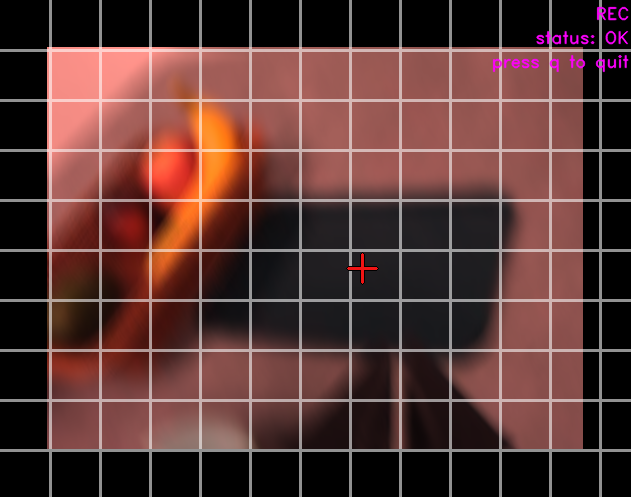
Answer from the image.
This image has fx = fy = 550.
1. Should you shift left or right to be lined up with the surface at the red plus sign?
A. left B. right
A
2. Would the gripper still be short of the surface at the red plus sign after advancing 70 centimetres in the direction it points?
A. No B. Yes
A
